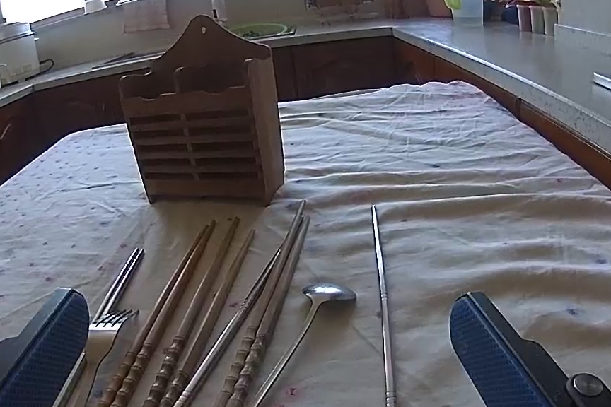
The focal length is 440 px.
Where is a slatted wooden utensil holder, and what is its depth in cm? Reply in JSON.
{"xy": [204, 123], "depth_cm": 40.8}
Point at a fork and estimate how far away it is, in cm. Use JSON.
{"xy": [102, 330], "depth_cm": 27.0}
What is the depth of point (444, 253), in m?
0.30
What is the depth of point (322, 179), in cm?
45.9
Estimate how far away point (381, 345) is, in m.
0.23
